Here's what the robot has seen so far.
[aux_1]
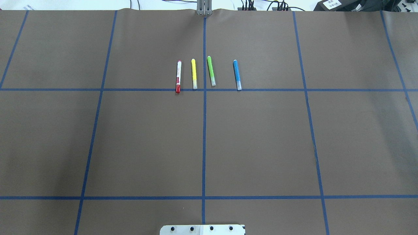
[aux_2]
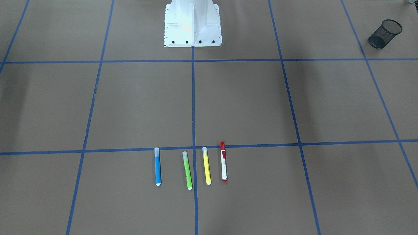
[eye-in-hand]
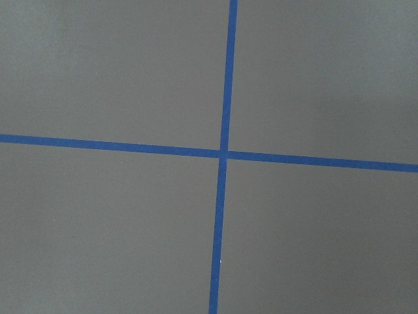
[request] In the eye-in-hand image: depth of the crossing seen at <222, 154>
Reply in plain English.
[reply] The range from the camera to the crossing seen at <222, 154> is 37.2 cm.
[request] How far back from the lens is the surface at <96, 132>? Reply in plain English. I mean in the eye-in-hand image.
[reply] The distance between the lens and the surface at <96, 132> is 36.9 cm.
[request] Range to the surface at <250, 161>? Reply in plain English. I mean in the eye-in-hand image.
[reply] From where the picture was taken, the surface at <250, 161> is about 37.2 cm away.
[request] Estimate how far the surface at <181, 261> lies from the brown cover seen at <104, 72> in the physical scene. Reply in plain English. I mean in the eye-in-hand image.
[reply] In the real scene, the brown cover seen at <104, 72> and the surface at <181, 261> are separated by 24.8 cm, point to point.
